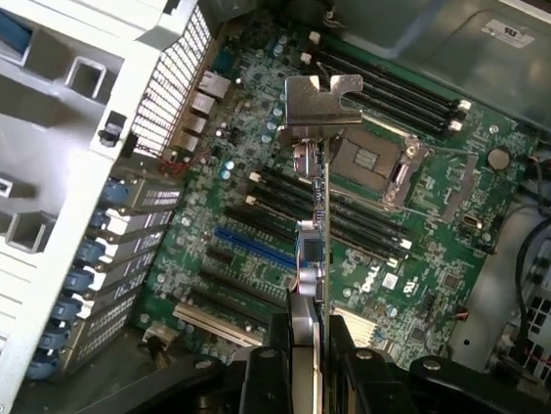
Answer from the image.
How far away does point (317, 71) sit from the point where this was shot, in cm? 35.3 centimeters
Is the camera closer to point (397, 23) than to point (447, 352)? Yep
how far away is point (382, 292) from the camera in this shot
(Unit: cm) 35.7 centimeters
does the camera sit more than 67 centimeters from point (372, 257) Nope
